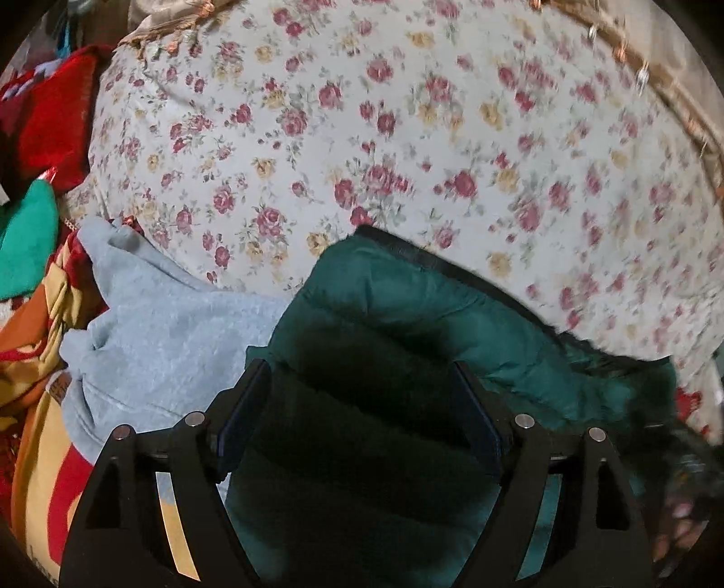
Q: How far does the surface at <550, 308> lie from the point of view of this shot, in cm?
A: About 25 centimetres.
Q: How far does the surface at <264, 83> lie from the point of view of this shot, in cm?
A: About 23 centimetres.
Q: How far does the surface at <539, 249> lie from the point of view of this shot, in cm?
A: About 24 centimetres.
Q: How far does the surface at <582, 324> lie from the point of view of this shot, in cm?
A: About 25 centimetres.
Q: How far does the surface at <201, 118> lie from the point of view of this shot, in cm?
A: About 26 centimetres.
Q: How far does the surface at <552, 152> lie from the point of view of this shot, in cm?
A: About 21 centimetres.
